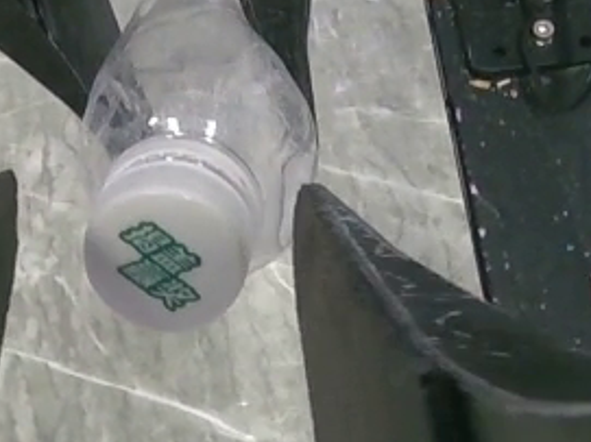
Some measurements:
Input: If you rotated this photo by 180 degrees, would the white cap located at 175,216 be the higher of the two, compared with the bottle located at 199,118?
(A) yes (B) no
Output: (A)
Input: Cropping away the upper part of the picture bit by bit, which of the white cap located at 175,216 or the bottle located at 199,118 is the last to remain?
(A) the white cap (B) the bottle
Output: (A)
